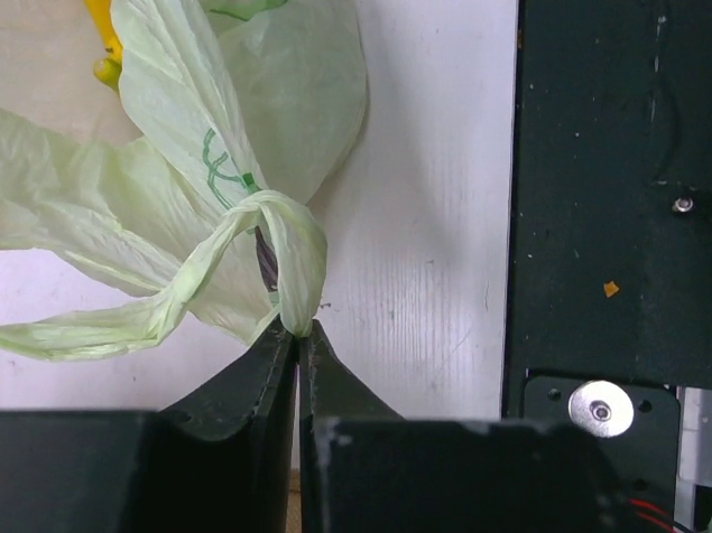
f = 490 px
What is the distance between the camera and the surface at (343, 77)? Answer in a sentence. The distance from the camera to the surface at (343, 77) is 28.0 centimeters.
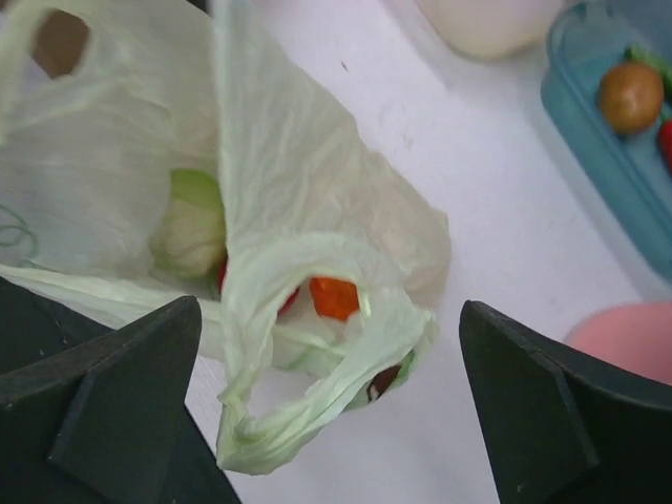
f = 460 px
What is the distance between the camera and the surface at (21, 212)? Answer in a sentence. The distance from the camera to the surface at (21, 212) is 25.0 centimeters.
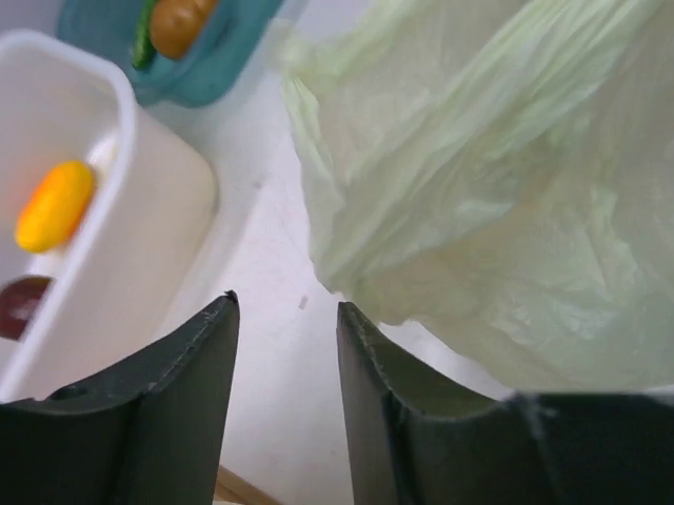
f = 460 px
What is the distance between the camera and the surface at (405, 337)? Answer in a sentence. The distance from the camera to the surface at (405, 337) is 35.8 centimeters.
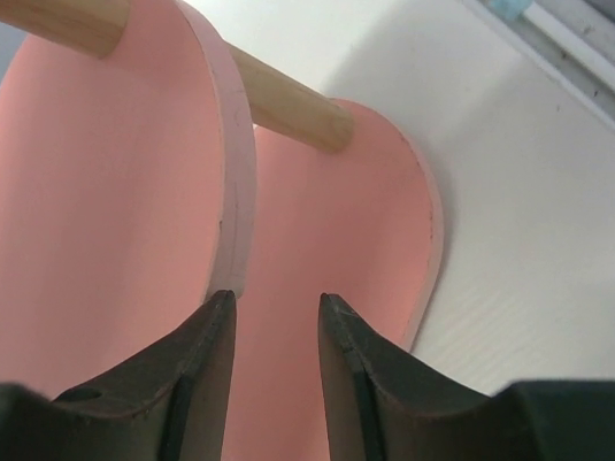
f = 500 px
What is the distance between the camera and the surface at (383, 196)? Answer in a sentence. The distance from the camera to the surface at (383, 196) is 30.5 centimeters.
